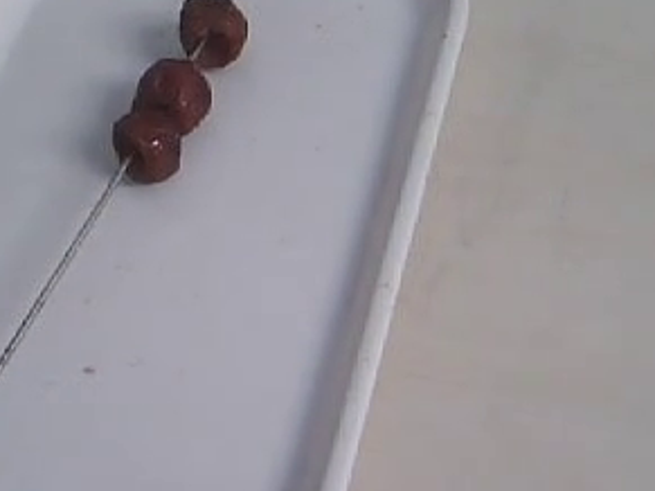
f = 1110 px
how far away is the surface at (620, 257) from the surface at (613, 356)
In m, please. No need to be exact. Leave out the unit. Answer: 0.03
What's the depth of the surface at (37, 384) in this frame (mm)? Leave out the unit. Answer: 341
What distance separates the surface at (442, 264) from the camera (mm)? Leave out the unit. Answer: 345
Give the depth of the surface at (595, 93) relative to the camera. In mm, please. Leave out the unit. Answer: 374
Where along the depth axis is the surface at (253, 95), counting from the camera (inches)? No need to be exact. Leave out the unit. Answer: 16
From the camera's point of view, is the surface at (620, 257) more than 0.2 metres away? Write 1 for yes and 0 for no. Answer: 1
